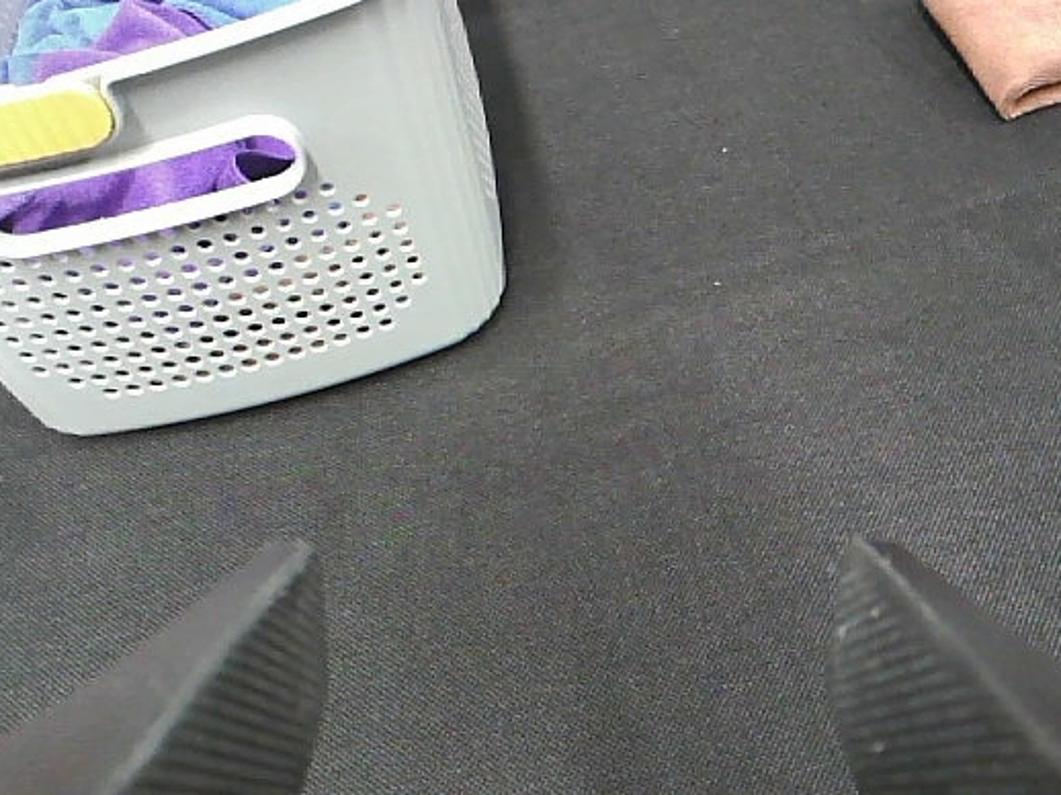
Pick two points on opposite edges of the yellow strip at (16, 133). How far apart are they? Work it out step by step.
Actual span ≈ 2.1 cm
Edges: (9, 99), (22, 162)
Span in pixels = √((22 - 9)² + (162 - 99)²) = 64 px
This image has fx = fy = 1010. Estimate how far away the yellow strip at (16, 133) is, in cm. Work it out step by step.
Distance = focal length × actual span / span in pixels = 1010 × 2.1 / 64 = 33.1 cm
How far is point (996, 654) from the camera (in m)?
0.090
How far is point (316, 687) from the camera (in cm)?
11.7
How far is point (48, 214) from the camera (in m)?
0.416
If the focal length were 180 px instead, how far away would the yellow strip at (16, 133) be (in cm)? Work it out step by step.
Distance = focal length × actual span / span in pixels = 180 × 2.1 / 64 = 5.9 cm
